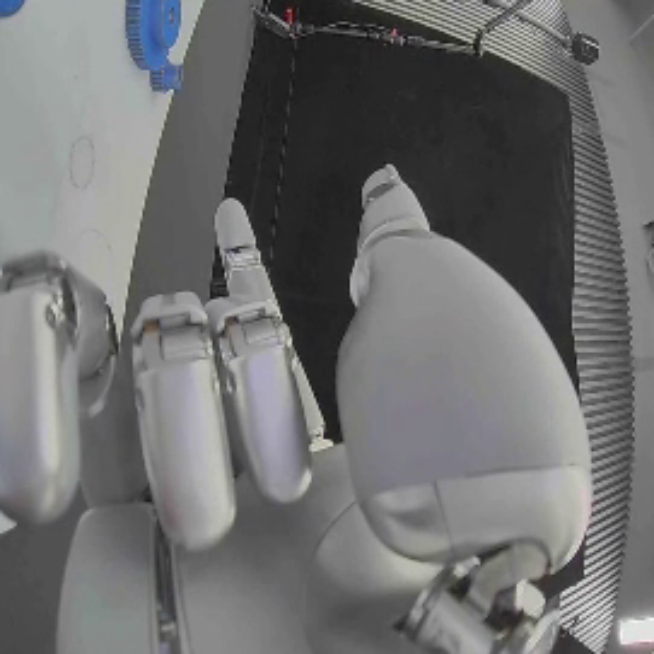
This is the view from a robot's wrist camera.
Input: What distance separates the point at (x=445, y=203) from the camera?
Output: I'd estimate 97.9 cm.
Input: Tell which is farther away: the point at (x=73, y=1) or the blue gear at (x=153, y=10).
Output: The blue gear at (x=153, y=10) is the more distant one.
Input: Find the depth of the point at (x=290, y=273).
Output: About 88.4 cm.
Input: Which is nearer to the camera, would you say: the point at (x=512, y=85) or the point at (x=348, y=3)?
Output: The point at (x=348, y=3) is the nearer one.
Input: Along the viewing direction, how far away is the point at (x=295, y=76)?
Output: The point at (x=295, y=76) sits about 86.9 cm away.
